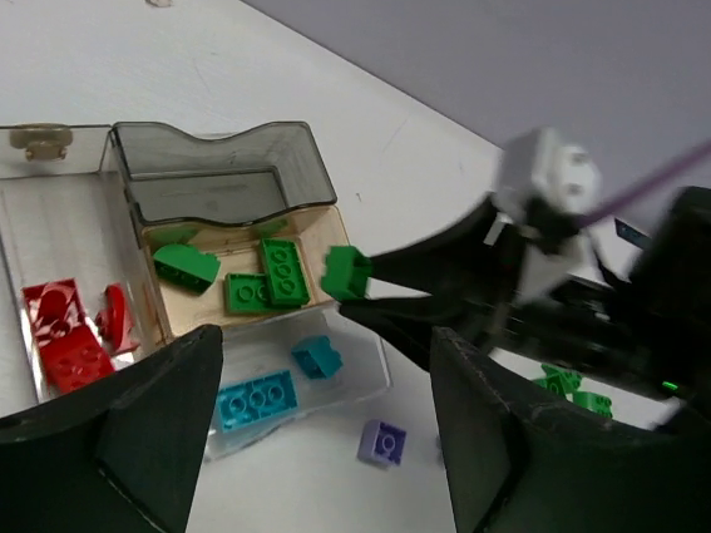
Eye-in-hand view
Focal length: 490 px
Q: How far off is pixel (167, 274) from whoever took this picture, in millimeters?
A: 374 millimeters.
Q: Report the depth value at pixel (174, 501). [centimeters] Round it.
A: 11 centimeters.
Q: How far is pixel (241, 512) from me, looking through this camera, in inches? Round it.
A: 14 inches.
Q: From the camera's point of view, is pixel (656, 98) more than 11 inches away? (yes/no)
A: Yes.
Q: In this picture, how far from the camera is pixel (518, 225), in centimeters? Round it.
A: 23 centimeters.
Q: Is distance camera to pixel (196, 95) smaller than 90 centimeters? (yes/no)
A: Yes.
